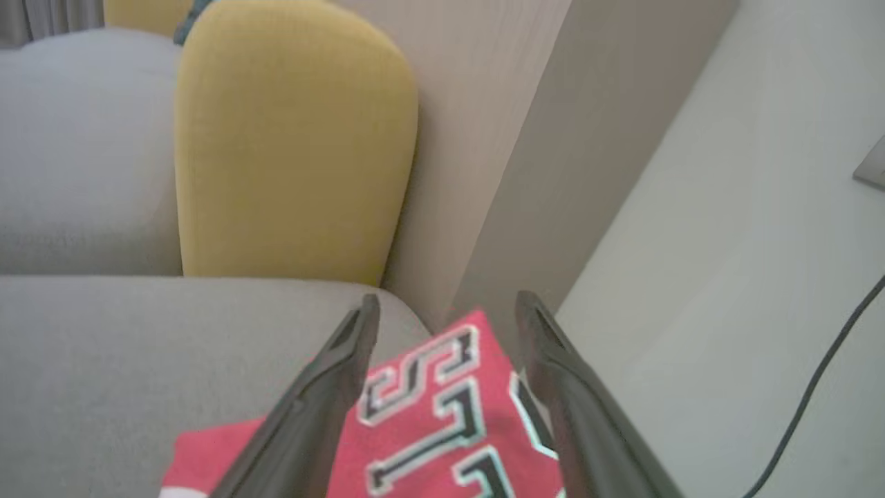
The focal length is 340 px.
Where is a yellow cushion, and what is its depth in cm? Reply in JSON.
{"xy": [290, 137], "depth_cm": 41.0}
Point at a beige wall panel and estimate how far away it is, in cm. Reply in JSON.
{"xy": [525, 137], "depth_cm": 35.9}
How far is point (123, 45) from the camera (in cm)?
134.5
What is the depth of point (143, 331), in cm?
30.6
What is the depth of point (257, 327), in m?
0.358
